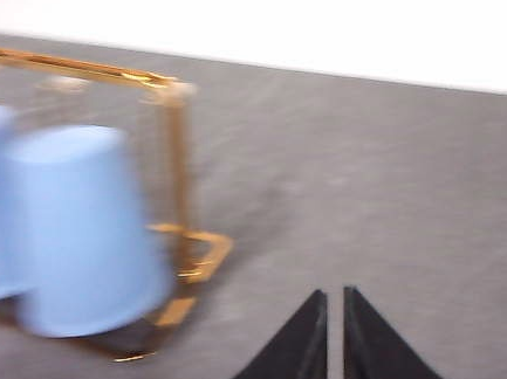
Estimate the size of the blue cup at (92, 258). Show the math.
Real span ≈ 12.1 cm
Edge pixels: (81, 126), (98, 331)
Span in pixels = √((98 − 81)² + (331 − 126)²) = 206 px
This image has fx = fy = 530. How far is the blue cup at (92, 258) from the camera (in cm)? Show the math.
Depth = focal length × real span / span in pixels = 530 × 12.1 / 206 = 31.1 cm
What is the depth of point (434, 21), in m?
0.716
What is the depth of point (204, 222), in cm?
47.3
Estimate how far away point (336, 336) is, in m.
0.371
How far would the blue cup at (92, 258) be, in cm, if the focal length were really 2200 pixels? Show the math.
Depth = focal length × real span / span in pixels = 2200 × 12.1 / 206 = 129.2 cm
